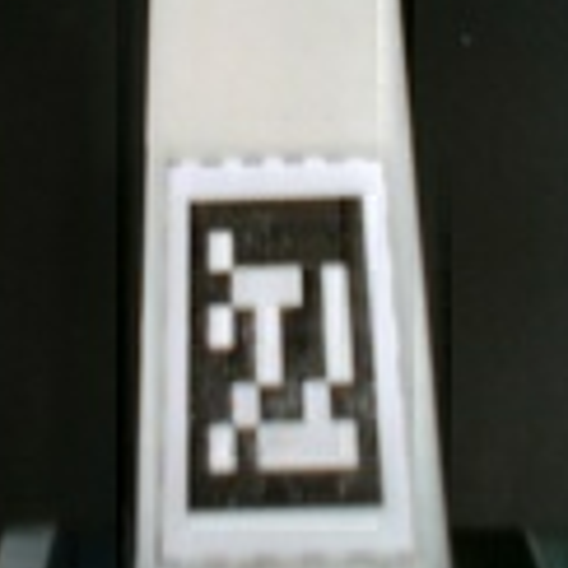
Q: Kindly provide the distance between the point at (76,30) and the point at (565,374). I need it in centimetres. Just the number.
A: 8.3
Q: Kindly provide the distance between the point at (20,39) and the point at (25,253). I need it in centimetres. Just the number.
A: 2.3
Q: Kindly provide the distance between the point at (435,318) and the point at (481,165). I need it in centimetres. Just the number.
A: 1.8
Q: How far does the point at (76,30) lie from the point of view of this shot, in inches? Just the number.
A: 4.8
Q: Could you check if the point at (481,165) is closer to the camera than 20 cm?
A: Yes
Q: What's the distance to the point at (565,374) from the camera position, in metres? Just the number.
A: 0.111
